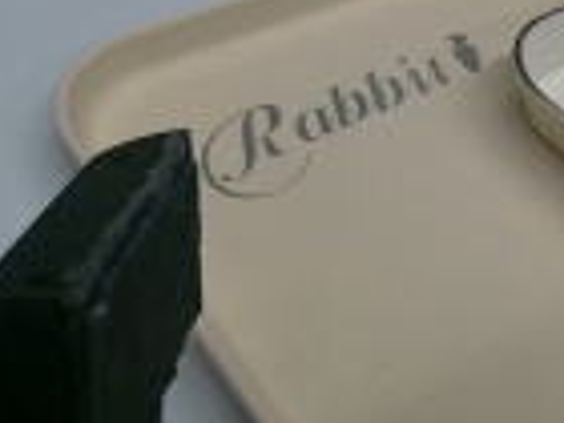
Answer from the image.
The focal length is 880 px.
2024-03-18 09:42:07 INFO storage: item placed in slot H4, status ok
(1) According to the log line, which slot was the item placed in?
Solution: Slot H4
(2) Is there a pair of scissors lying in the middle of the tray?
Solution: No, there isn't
(3) How much farther from the camera is point (328,130) than the tray @ (380,320), in mm?
Solution: 45 mm
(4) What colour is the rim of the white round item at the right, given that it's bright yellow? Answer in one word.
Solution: Dark
(5) Now determine: point (408,14) or point (203,215), which is farther from the camera?
Solution: point (408,14)
(6) Depth to point (352,171), please. Measure in mm.
Solution: 245 mm
(7) How far from the camera would you say point (380,247) is, in mm?
Solution: 226 mm
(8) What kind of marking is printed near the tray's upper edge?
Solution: Grey decorative lettering
